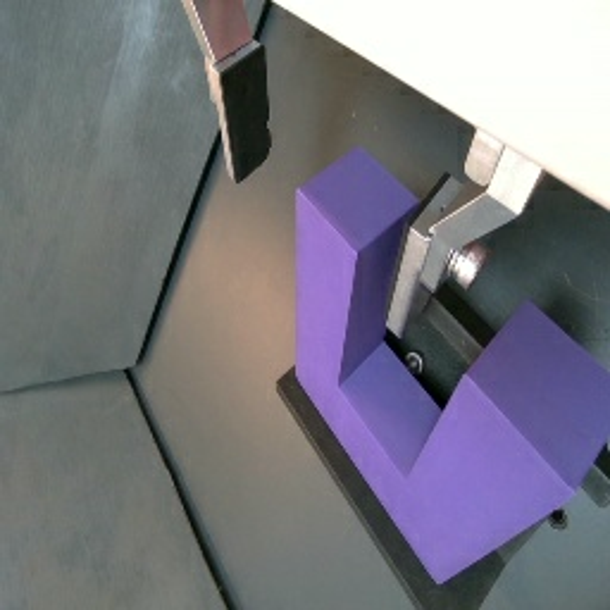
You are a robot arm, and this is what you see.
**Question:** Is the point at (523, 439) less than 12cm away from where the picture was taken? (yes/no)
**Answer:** yes

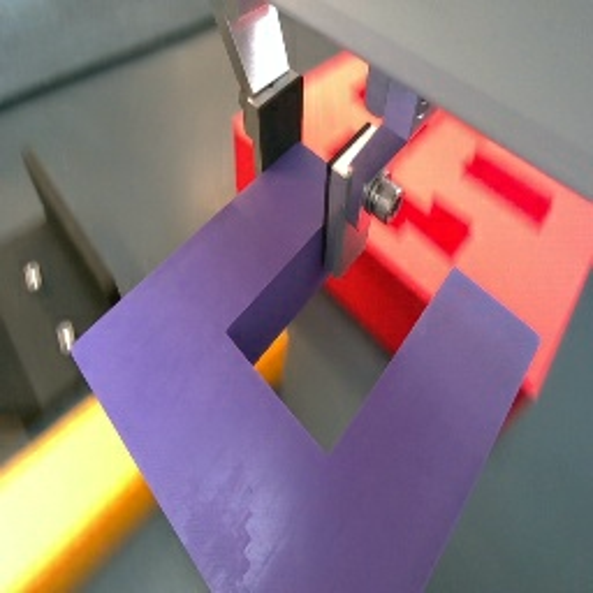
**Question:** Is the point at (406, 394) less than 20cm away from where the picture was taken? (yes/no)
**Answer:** yes

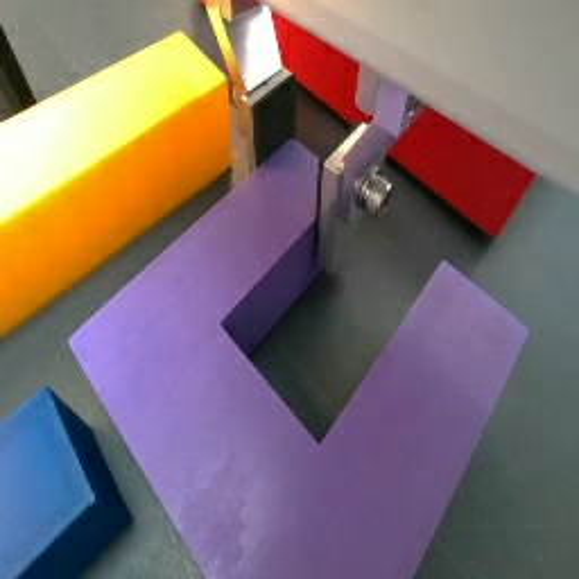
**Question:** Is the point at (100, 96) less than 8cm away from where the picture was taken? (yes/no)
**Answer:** no

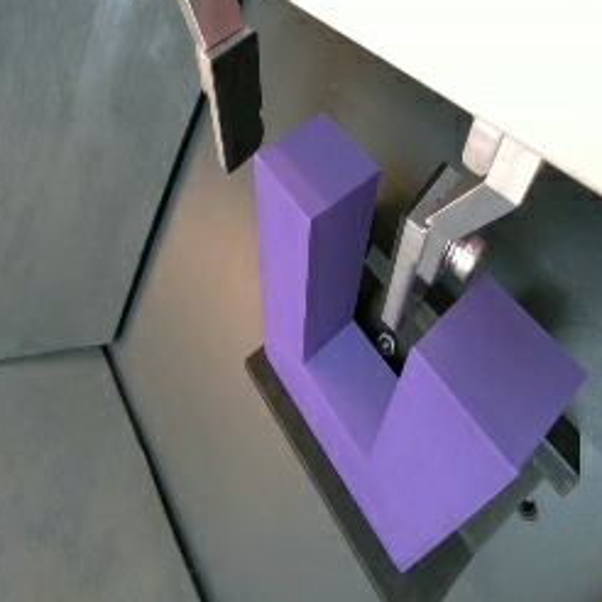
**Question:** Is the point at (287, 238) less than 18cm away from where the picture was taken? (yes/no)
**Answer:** yes

